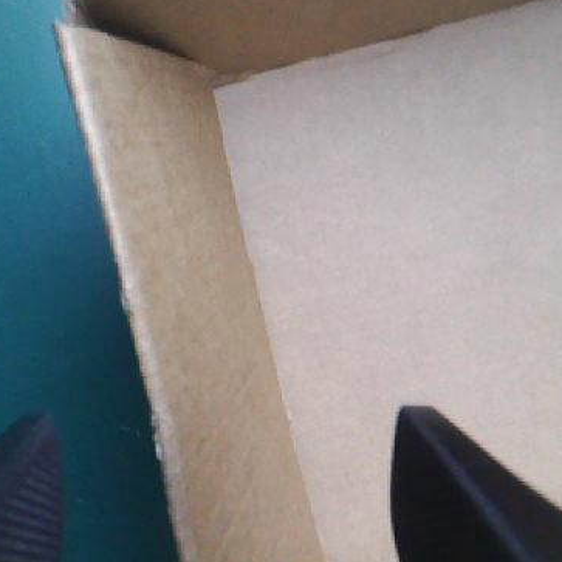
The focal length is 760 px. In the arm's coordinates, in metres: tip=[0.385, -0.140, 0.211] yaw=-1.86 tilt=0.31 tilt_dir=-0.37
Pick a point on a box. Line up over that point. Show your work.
Box: pixel (407, 167)
Spot straight below the gripper: (222, 383)
Offset right in the image ≈ 0.063 m
Offset up in the image ≈ 0.054 m
Image right, in the arm's axes = (cos(yaw), sin(yaw)) = (cos(-1.86), sin(-1.86)) = (-0.285, -0.958)
Image up, in the arm's axes = (-sin(yaw), cos(yaw)) = (0.958, -0.285)
Move = offset right × image right + offset up × image up = 0.063 × (-0.285, -0.958) + 0.054 × (0.958, -0.285) = (0.034, -0.076) m
New position = tip + move = (0.385, -0.140) + (0.034, -0.076) = (0.419, -0.216) m
Length of the move = √(0.034² + (-0.076)²) = 0.083 m
Lined up already (within 0.02 m)? 0.083 ≥ 0.02, so no
